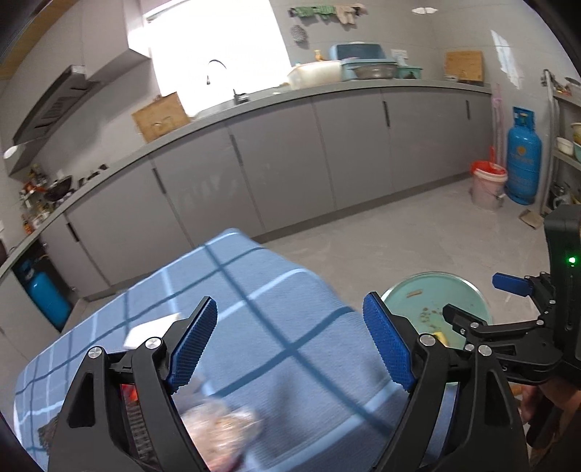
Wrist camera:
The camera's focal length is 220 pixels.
As for the spot at pixel 382,87 and the spot at pixel 106,308, the farther away is the spot at pixel 382,87.
When the spot at pixel 232,102 and the spot at pixel 414,372 are compared by camera distance, the farther is the spot at pixel 232,102.
Depth-wise, of the spot at pixel 307,110 and the spot at pixel 188,397, the nearer is the spot at pixel 188,397.
From the viewpoint of this photo, the spot at pixel 113,337 is 27.5 cm away.
